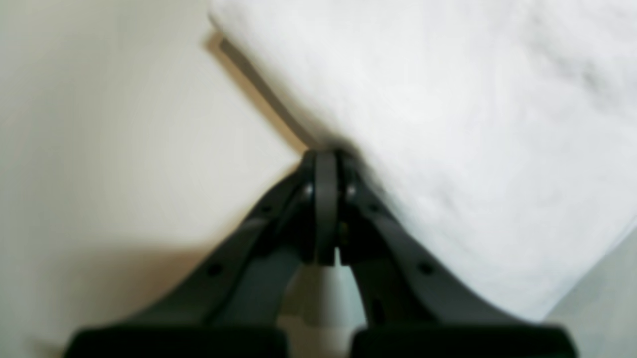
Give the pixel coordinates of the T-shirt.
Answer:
(473,124)

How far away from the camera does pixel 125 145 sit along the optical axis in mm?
138

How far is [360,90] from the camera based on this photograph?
0.119 m

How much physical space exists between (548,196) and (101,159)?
222 mm

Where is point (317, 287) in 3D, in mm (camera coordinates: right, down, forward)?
(-3, 54, 137)

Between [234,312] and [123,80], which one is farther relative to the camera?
[123,80]

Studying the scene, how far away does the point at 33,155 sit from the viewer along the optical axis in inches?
5.63

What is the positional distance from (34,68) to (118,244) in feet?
0.330

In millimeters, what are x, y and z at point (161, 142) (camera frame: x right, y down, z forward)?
(-82, -20, 136)

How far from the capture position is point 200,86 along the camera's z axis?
13.0 cm

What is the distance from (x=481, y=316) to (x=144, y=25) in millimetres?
173

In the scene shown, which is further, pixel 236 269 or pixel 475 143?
pixel 475 143

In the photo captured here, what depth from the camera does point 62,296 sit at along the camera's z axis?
154mm

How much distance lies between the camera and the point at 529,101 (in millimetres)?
122

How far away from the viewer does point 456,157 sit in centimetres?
11.9

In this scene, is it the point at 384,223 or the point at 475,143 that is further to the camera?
the point at 475,143

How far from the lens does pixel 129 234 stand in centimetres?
14.4

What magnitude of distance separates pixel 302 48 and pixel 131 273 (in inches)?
5.82
